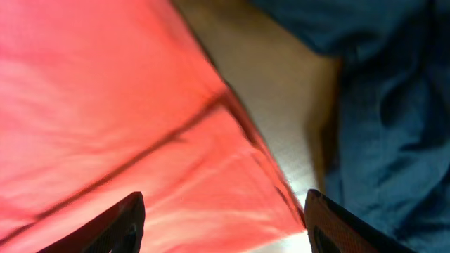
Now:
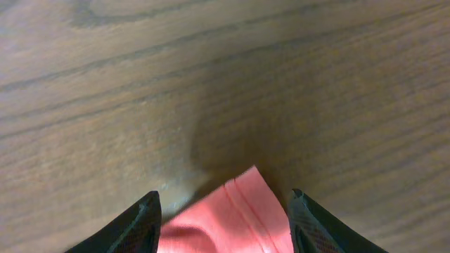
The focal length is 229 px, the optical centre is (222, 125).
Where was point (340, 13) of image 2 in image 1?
out of view
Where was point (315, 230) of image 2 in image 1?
on the gripper
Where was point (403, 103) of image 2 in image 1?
out of view
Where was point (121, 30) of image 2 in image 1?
out of view
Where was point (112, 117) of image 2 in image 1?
out of view
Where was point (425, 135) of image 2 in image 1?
out of view
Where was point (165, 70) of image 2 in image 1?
out of view
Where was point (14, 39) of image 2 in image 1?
out of view
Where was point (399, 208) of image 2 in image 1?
out of view
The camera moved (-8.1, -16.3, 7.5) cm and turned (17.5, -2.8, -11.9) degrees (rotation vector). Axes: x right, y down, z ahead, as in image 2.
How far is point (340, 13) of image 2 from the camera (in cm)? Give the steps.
Same point in image 1: out of view, so can't triangulate
Depth: about 11.8 cm
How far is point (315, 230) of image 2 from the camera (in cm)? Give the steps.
Same point in image 1: it moves with the camera, so can't triangulate
Depth: about 7.0 cm
